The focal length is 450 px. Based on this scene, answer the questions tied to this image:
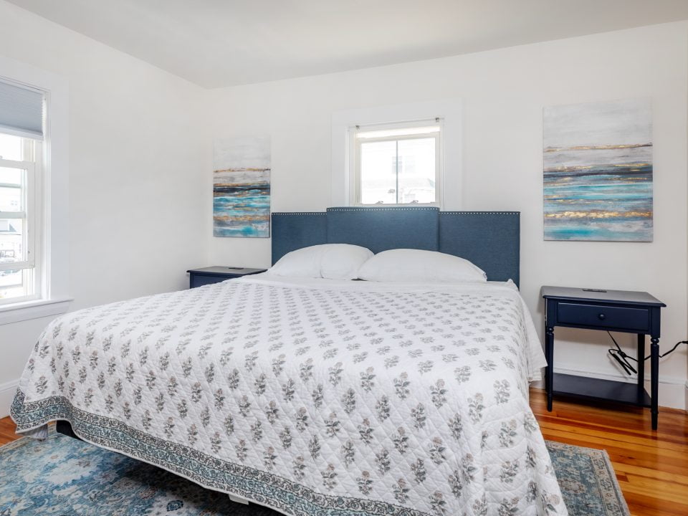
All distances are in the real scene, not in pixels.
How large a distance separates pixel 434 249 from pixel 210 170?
229 cm

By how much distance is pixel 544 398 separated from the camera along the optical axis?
119 inches

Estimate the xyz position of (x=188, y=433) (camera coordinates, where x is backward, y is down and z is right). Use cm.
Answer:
(-147, 59, -53)

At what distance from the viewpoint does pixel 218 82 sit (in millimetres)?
3975

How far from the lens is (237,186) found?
4102mm

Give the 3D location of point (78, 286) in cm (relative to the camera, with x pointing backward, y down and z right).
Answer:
(-296, 20, -184)

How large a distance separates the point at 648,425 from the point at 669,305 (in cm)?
78

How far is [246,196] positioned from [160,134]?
90 centimetres

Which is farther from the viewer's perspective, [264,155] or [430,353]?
[264,155]

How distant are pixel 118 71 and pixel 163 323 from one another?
243cm

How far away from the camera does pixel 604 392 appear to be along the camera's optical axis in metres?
2.80

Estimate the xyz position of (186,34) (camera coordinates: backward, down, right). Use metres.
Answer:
(-2.96, -1.52, -1.07)

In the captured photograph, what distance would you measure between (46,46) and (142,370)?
7.79ft

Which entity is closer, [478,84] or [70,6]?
[70,6]

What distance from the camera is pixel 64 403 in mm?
1745

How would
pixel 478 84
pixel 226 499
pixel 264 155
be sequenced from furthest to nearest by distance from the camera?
1. pixel 264 155
2. pixel 478 84
3. pixel 226 499

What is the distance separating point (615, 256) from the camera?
10.0ft

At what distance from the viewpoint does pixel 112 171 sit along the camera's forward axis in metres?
3.19

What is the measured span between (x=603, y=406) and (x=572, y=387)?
28 centimetres

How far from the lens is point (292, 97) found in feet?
12.7

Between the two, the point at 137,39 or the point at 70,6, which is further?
the point at 137,39

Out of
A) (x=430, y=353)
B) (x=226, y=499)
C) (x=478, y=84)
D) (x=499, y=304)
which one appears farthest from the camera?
(x=478, y=84)

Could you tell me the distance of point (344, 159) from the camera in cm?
369
